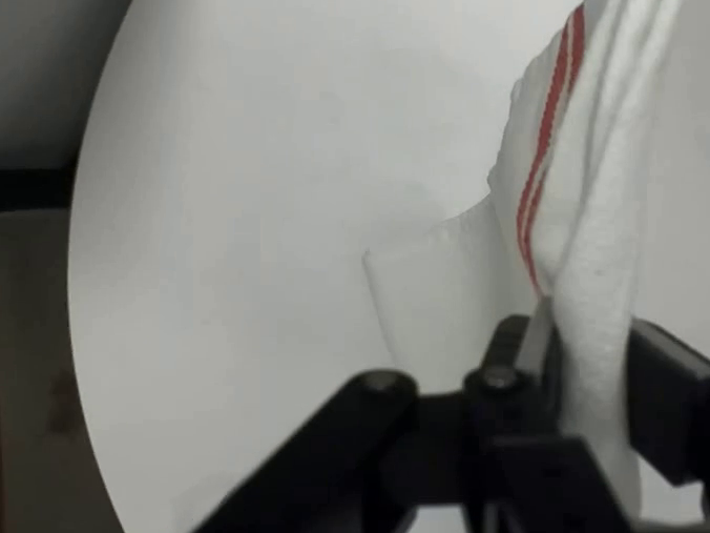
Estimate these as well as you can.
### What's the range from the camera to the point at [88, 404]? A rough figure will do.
Around 66 cm

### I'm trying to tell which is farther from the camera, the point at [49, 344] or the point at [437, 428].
The point at [49, 344]

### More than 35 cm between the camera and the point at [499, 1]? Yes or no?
Yes

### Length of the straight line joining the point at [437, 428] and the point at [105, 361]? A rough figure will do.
Around 56 cm

